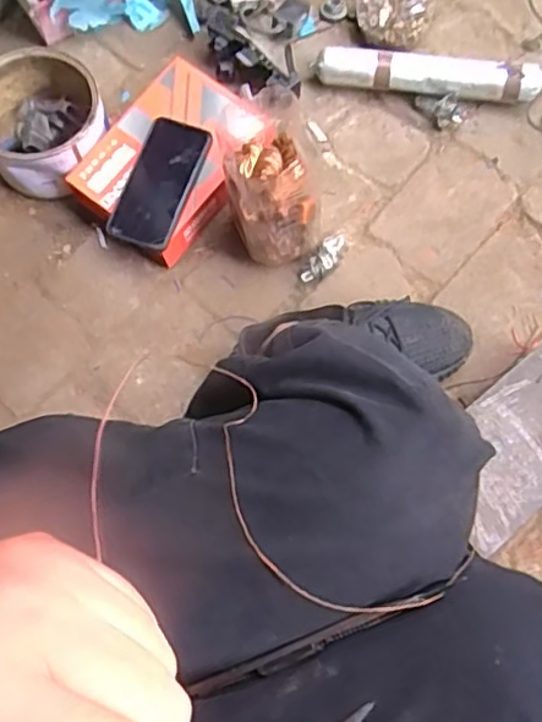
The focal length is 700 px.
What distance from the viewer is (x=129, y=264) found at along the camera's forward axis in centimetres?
83.2

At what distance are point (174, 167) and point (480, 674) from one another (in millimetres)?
646

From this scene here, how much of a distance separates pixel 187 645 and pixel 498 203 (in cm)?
69.0

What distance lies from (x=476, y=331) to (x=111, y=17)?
0.623m

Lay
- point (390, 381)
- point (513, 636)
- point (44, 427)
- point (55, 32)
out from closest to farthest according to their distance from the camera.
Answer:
point (513, 636) → point (390, 381) → point (44, 427) → point (55, 32)

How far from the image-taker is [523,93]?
841 mm

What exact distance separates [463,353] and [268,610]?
500 mm

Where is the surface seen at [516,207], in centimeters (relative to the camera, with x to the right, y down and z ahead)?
(29.5, -18.4, 83.7)

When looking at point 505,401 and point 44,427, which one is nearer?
point 44,427

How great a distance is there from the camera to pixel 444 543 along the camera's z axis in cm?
31.0

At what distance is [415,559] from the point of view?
306 mm

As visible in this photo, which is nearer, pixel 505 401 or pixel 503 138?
pixel 505 401

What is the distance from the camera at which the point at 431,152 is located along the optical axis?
86.2 centimetres

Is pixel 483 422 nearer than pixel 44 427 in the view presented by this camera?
No

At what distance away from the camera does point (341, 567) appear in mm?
299

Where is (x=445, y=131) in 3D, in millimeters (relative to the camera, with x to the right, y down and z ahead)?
(219, -287, 869)

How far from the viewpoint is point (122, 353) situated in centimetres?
79.3

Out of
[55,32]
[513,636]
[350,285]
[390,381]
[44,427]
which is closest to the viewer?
[513,636]

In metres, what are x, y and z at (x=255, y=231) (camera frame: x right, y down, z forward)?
(-0.017, -0.139, 0.747)

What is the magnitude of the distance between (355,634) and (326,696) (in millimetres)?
30

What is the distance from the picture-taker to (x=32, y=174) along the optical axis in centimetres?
81.5

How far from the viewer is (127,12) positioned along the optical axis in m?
0.918

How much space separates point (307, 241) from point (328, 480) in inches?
21.23
